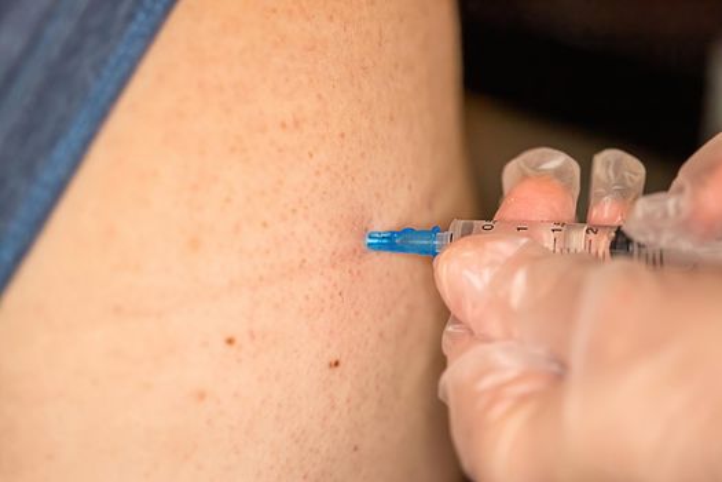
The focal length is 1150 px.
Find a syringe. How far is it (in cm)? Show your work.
Position in the image: (539, 233)
Endpoints: (369, 233), (718, 260)
Size in the image = √((718 - 369)² + (260 - 233)²) = 350 px
True size ≈ 8.5 cm
Depth = focal length · true size / size in the image = 1150 · 8.5 / 350 = 27.9 cm
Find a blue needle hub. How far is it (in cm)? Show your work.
Position in the image: (406, 241)
Endpoints: (366, 240), (444, 243)
Size in the image = √((444 - 366)² + (243 - 240)²) = 78 px
True size ≈ 1.9 cm
Depth = focal length · true size / size in the image = 1150 · 1.9 / 78 = 28.0 cm
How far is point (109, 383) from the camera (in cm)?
24.6
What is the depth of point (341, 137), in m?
0.271
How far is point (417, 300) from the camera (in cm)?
30.0
